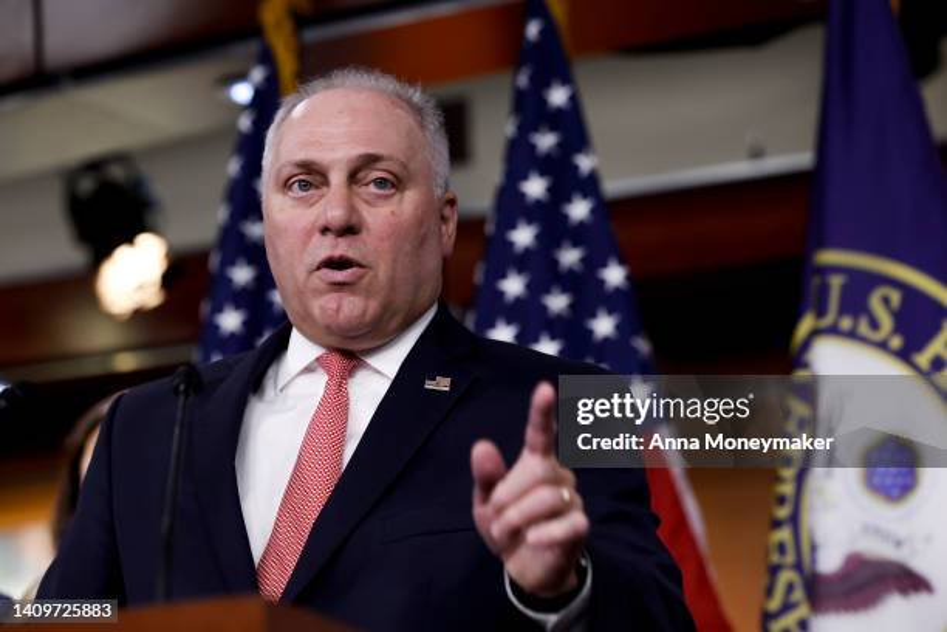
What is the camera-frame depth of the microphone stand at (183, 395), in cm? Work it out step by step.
Edge pixels: (189, 363), (167, 599)
Actual span across the line of sight ~ 25.1 cm
Span in pixels = sqrt((189 - 167)**2 + (599 - 363)**2) = 237 px
Focal length ~ 2550 px
Distance from the camera = focal length * actual span / span in pixels = 2550 * 25.1 / 237 = 270.1 cm
